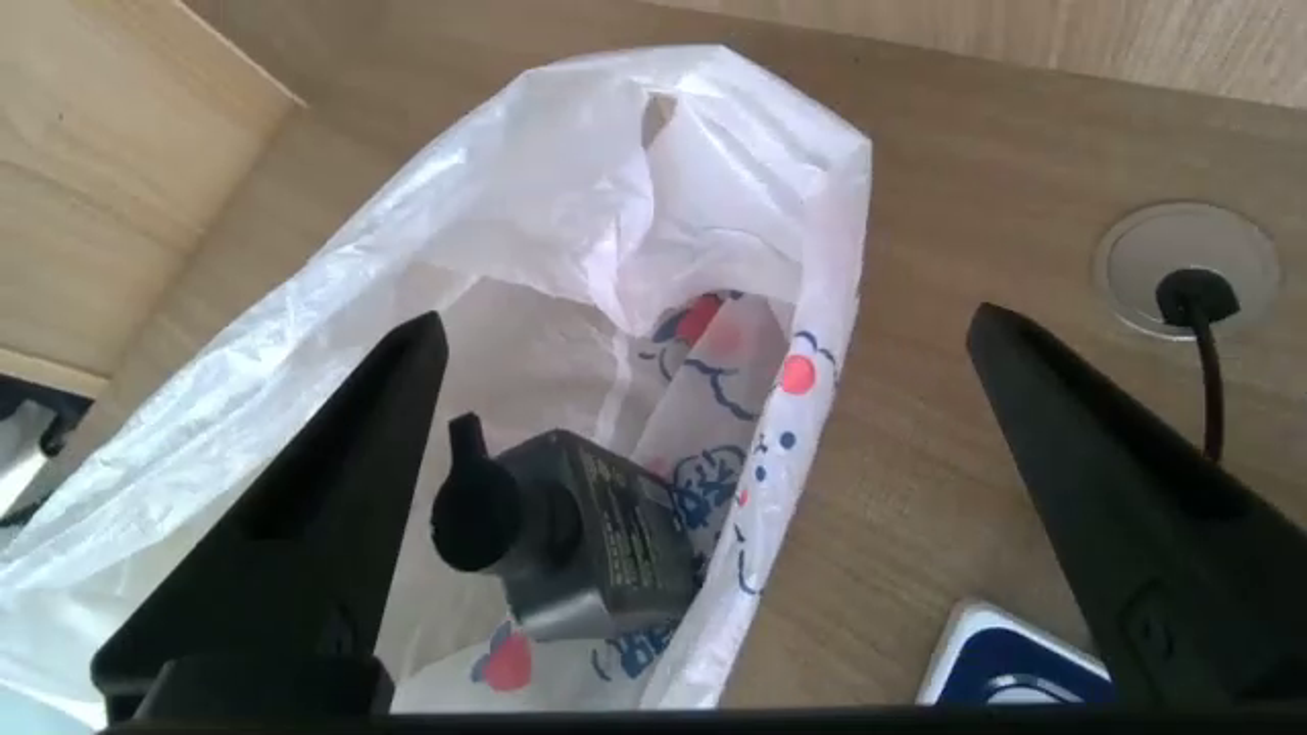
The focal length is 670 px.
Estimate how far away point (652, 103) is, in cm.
21.9
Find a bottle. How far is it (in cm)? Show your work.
Location: (556, 519)
Endpoints: (549, 640), (582, 438)
Size in pixels = √((582 − 549)² + (640 − 438)²) = 205 px
Physical size ≈ 6.5 cm
Depth = focal length × physical size / size in pixels = 670 × 6.5 / 205 = 21.2 cm
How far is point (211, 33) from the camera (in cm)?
47.0
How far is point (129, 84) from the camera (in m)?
0.451
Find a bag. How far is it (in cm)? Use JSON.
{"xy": [619, 225], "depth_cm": 26.4}
